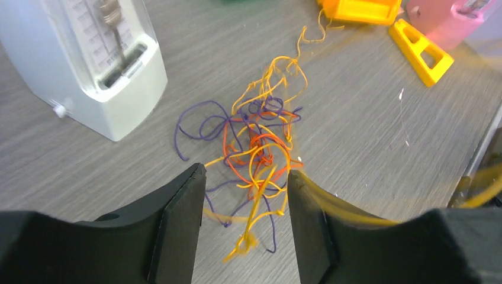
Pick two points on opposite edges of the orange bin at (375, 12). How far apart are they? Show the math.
Actual size ≈ 12.4 cm
Opposite edges: (324, 12), (397, 12)
Size in pixels = 397 - 324 = 73 px
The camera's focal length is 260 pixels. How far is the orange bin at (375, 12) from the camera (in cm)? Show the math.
Distance = focal length · actual size / size in pixels = 260 · 12.4 / 73 = 44.2 cm
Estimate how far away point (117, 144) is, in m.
0.253
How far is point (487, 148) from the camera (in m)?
0.428
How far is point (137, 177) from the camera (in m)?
0.248
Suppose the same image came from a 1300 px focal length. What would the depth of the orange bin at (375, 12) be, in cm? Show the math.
Distance = focal length · actual size / size in pixels = 1300 · 12.4 / 73 = 220.8 cm
